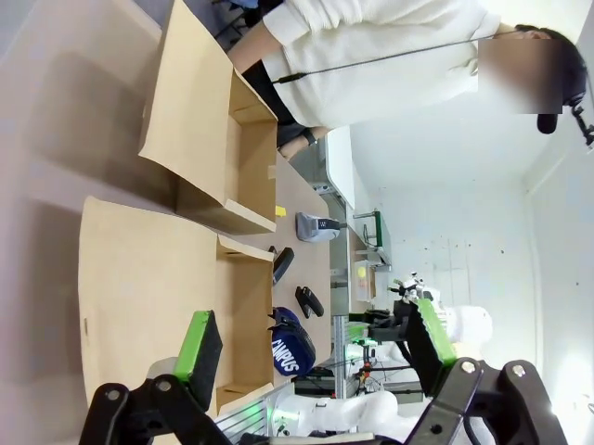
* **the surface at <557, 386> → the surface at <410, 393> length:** 1.59 m
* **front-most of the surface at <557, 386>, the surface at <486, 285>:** the surface at <557, 386>
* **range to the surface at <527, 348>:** 2.78 m
